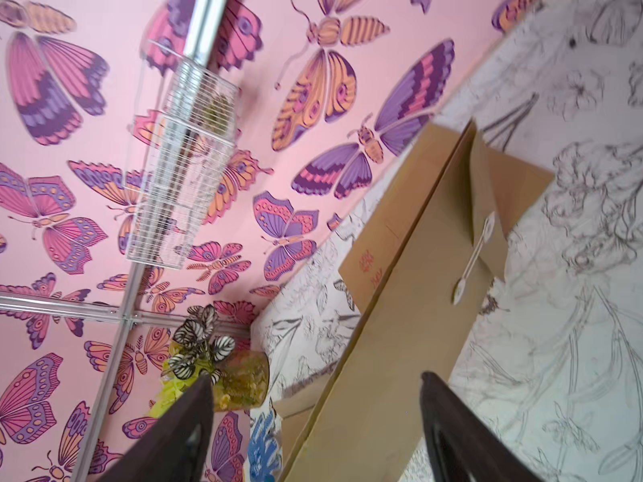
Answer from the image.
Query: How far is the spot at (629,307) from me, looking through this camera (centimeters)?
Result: 25.8 cm.
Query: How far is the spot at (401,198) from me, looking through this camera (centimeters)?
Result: 51.8 cm.
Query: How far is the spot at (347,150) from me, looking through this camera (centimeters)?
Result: 56.1 cm.
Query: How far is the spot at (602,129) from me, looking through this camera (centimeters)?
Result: 30.4 cm.
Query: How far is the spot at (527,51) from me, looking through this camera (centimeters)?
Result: 39.0 cm.
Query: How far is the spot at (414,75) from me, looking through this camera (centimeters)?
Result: 47.5 cm.
